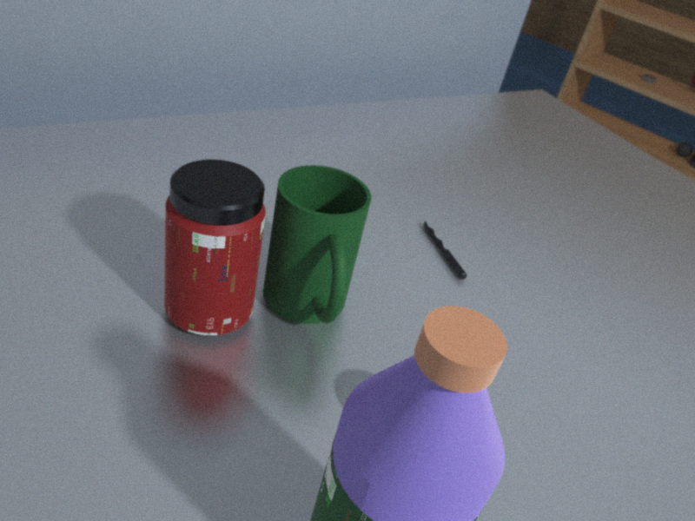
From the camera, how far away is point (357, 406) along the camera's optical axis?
0.241m

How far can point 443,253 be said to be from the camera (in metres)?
0.574

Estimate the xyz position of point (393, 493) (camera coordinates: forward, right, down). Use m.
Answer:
(0.222, 0.017, 0.085)

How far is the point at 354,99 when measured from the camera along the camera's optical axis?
0.941 m

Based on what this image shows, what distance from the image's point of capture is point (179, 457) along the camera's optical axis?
1.189 ft

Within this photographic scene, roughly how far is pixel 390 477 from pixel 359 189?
268mm

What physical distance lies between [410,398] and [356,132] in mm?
568

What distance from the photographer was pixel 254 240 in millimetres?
403

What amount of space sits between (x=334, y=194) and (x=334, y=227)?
2.46 inches

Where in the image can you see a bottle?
[421,431]

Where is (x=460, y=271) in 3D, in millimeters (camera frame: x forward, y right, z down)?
(552, 101, 10)

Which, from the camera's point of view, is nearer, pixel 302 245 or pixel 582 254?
pixel 302 245

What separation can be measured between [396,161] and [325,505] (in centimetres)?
50.4

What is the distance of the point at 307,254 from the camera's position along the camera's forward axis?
0.431 metres

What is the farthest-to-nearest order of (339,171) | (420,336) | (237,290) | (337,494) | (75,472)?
(339,171)
(237,290)
(75,472)
(337,494)
(420,336)

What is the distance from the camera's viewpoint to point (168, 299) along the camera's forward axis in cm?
43.0

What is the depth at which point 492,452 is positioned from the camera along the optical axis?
23.1 centimetres

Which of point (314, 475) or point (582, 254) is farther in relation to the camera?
point (582, 254)
